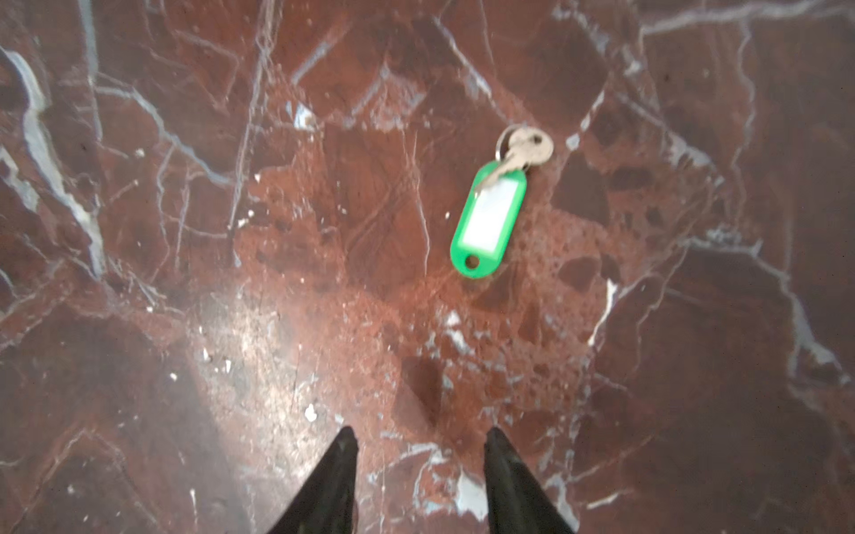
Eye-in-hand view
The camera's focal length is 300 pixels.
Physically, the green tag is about 4 cm in length.
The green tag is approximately 2 cm in width.
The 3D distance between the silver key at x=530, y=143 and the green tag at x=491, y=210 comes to 3 cm.
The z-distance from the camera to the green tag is 13 cm.
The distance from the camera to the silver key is 13 cm.
